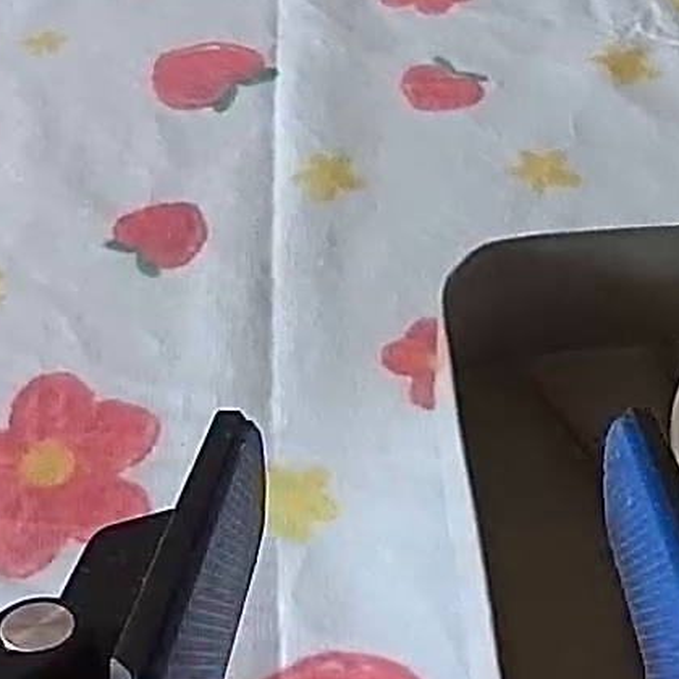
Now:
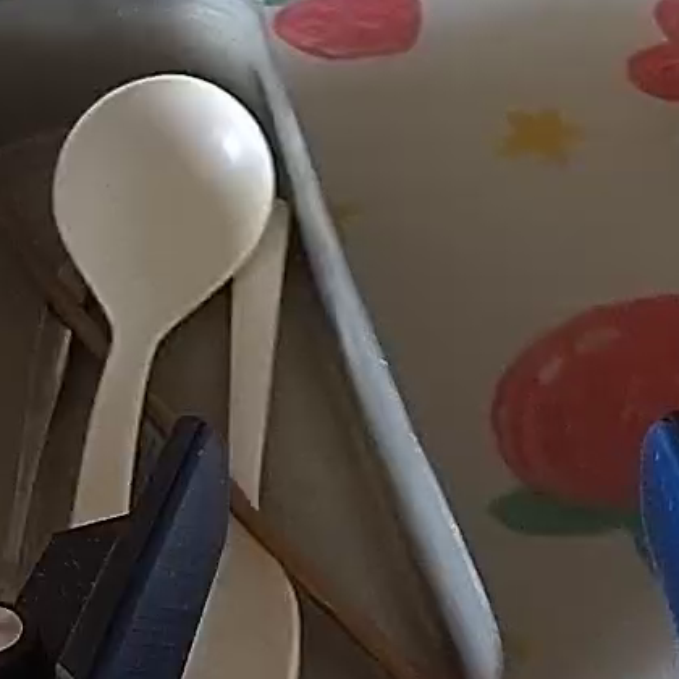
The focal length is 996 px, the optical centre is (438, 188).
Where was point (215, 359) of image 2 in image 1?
out of view
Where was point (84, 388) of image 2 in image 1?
hidden
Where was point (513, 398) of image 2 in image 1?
out of view
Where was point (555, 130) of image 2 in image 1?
out of view
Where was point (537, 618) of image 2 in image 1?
out of view
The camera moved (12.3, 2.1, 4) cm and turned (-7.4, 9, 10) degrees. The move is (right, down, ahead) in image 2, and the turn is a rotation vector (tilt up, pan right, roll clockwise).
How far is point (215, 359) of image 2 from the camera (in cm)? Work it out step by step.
In image 1: out of view, so can't triangulate
Depth ≈ 23.4 cm
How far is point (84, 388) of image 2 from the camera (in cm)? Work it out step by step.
In image 1: hidden, so can't triangulate
Depth ≈ 22.6 cm
